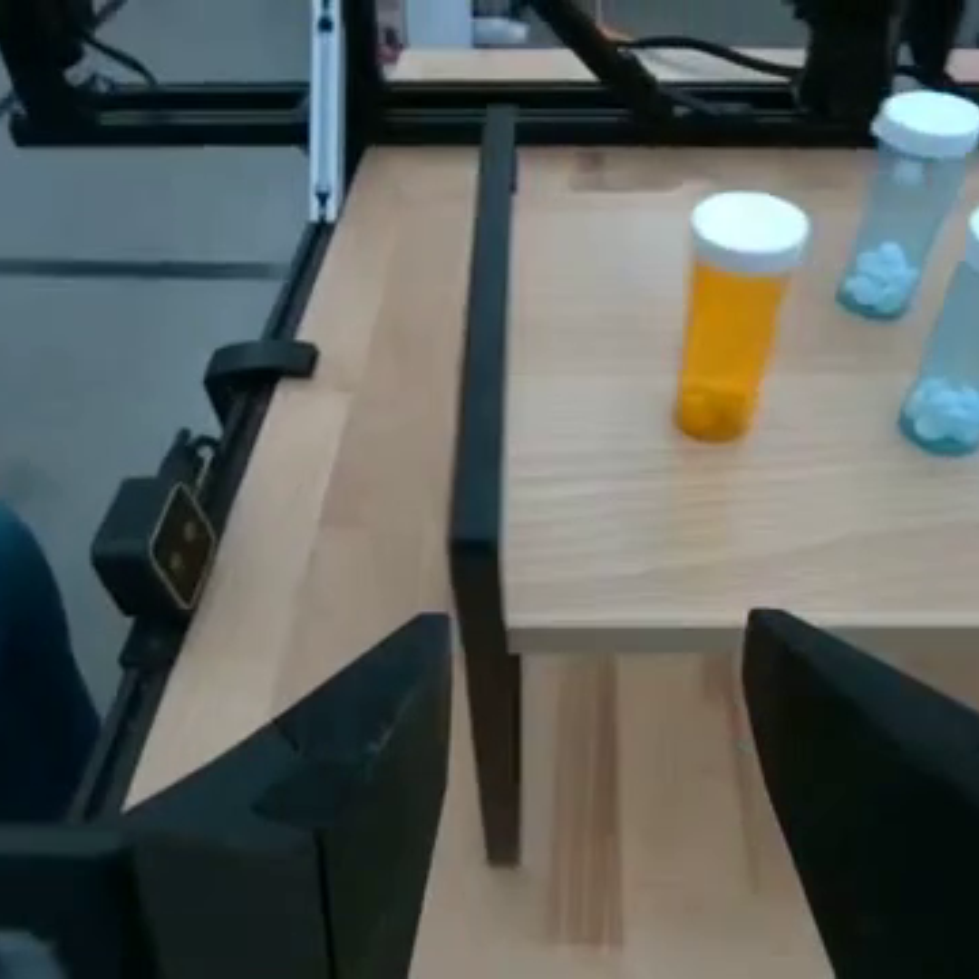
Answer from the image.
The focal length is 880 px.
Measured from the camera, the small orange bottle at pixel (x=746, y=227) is 200 mm away.
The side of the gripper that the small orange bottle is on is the right.
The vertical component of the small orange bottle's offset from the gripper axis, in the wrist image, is 42 mm up.
